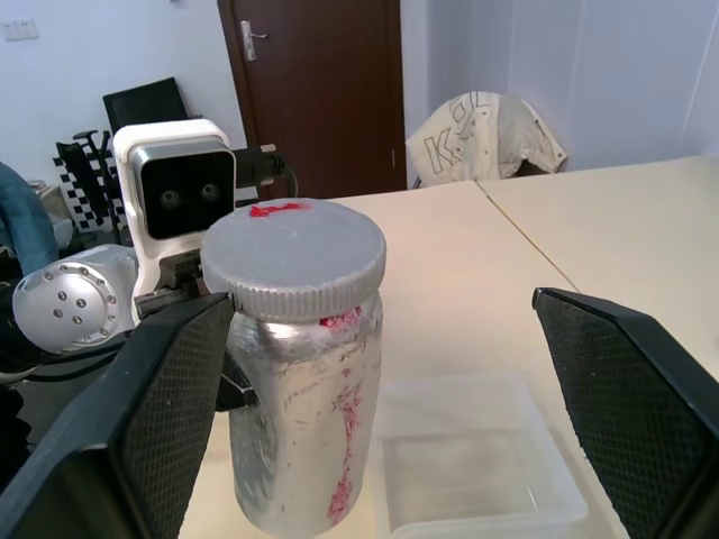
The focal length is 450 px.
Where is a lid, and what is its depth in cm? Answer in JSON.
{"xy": [296, 258], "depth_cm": 11.7}
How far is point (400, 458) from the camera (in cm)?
30.3
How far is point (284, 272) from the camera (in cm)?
11.0
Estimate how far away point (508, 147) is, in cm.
113.8
